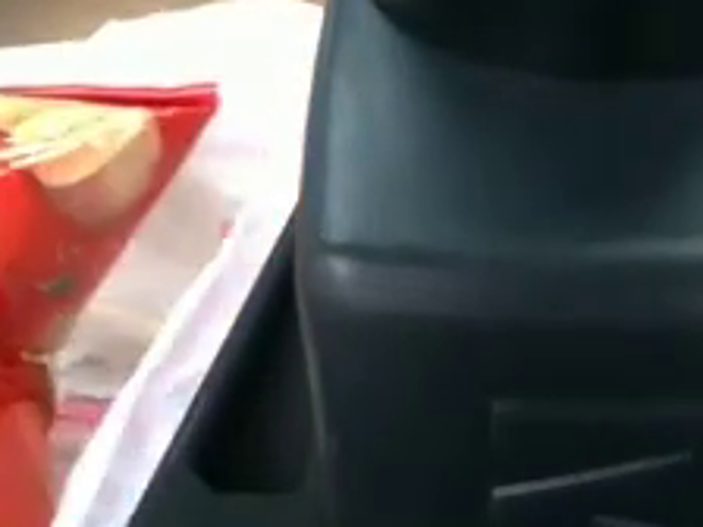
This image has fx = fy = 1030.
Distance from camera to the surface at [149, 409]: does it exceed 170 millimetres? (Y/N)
Y
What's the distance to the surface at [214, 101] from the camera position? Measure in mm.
354
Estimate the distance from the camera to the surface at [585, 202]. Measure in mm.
55
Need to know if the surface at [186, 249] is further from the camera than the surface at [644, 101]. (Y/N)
Y
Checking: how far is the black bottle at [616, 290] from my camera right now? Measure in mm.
52
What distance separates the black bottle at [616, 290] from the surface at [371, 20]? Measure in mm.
26
